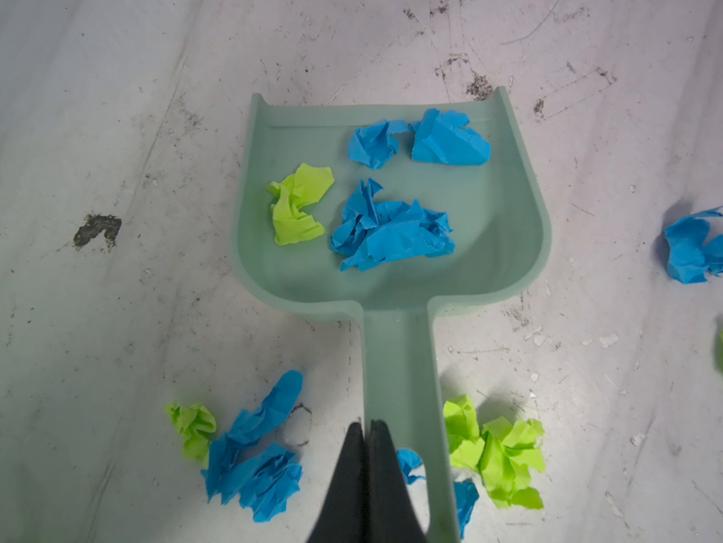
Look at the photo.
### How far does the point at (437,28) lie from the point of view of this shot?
19.4 cm.

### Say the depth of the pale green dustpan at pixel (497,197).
16.3 cm.

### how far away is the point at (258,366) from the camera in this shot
17.8 cm.

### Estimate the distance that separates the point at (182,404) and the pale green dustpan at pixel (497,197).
20.8 cm.

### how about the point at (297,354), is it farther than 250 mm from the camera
No.

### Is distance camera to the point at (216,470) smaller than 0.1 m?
No.

